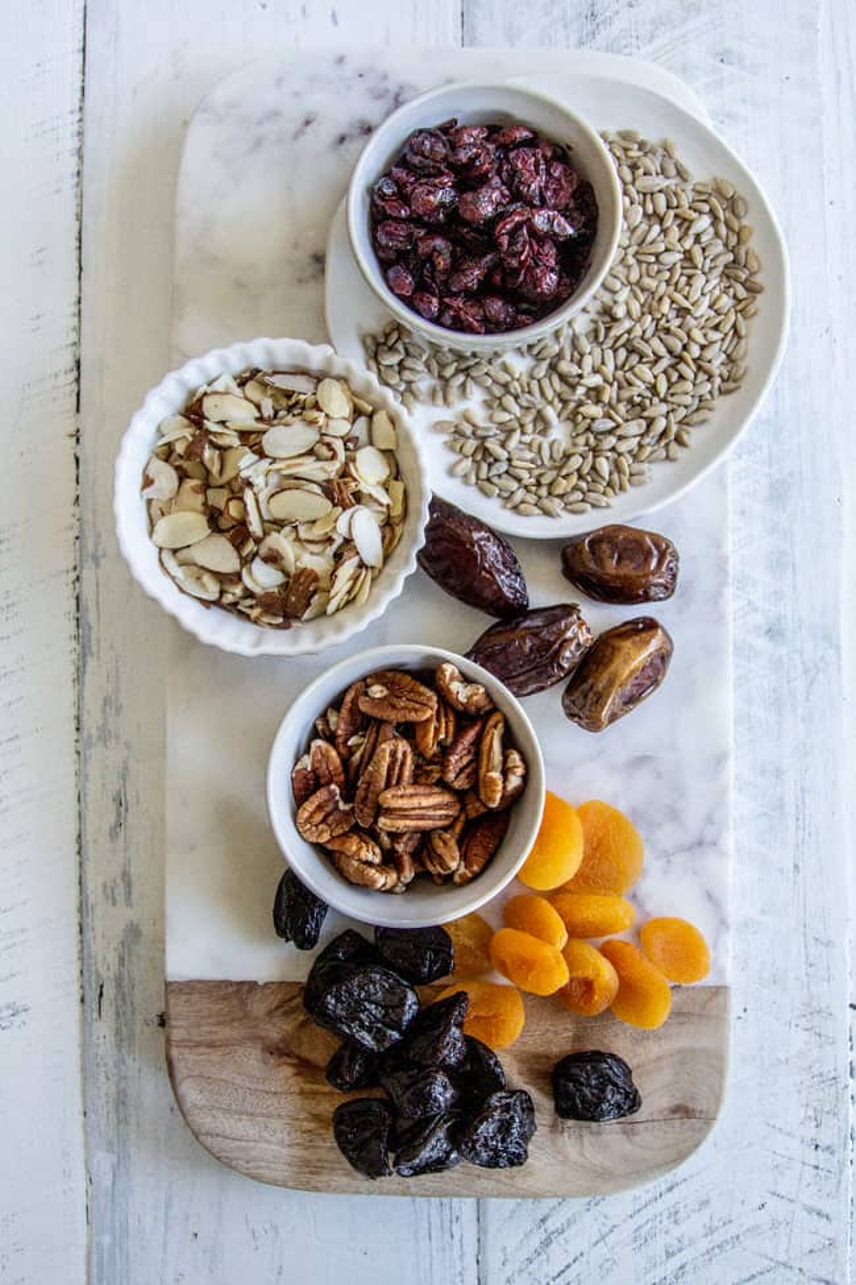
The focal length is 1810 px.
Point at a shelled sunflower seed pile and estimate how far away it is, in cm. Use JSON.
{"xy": [609, 352], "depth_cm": 67.6}
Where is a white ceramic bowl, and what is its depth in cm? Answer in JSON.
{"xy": [221, 618], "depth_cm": 64.9}
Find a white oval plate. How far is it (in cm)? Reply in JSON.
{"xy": [728, 411], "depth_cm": 67.3}
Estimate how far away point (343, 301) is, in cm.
67.2
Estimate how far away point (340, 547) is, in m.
0.642
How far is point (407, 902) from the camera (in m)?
0.641
